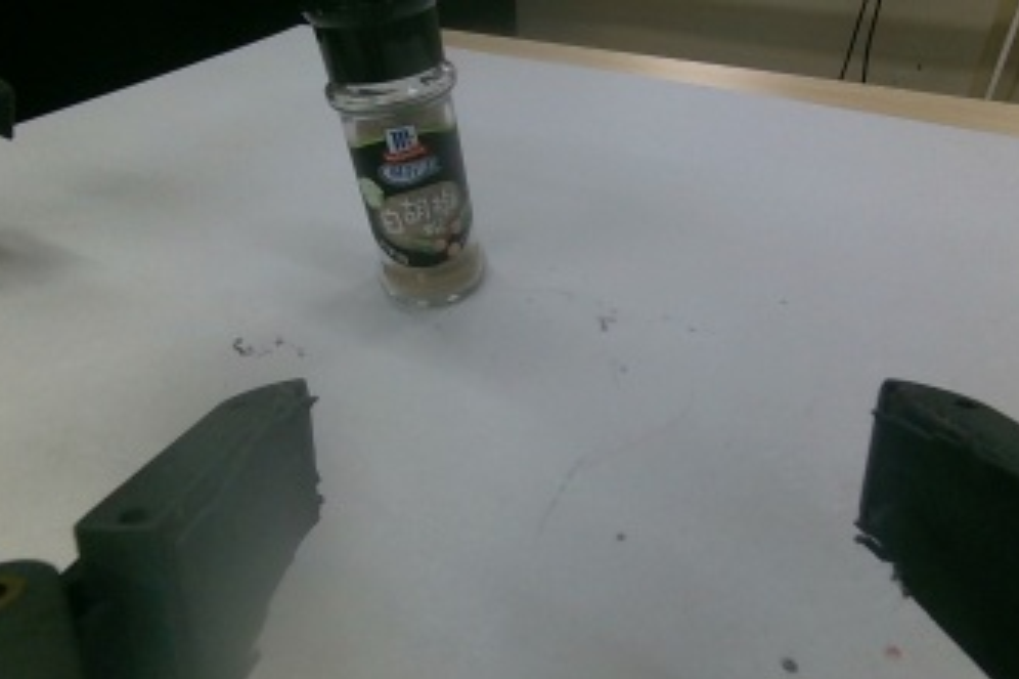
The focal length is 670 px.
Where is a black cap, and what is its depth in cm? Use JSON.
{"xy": [379, 35], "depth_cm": 19.0}
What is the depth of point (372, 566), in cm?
16.7
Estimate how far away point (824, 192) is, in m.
0.287
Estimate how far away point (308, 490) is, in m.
0.086
